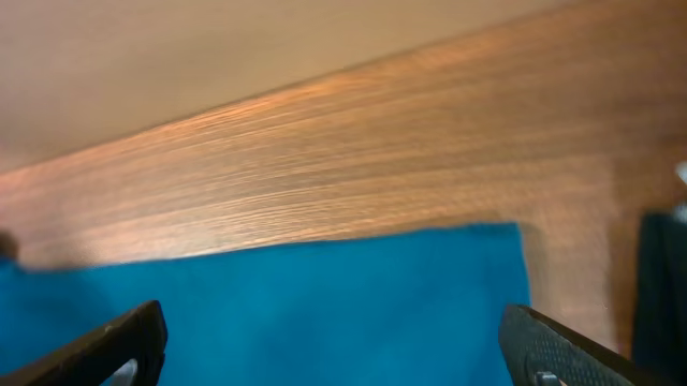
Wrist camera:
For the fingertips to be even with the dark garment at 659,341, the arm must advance 6.8 centimetres.
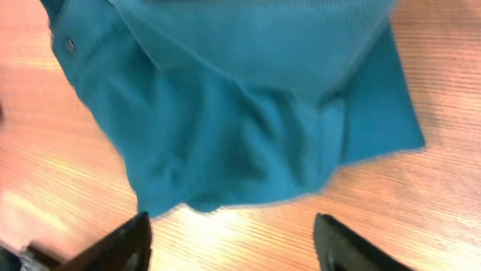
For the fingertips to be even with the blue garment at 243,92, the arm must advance 9.2 centimetres.
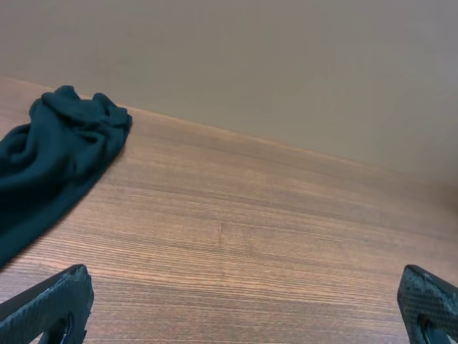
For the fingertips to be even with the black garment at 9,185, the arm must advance 16.9 centimetres.
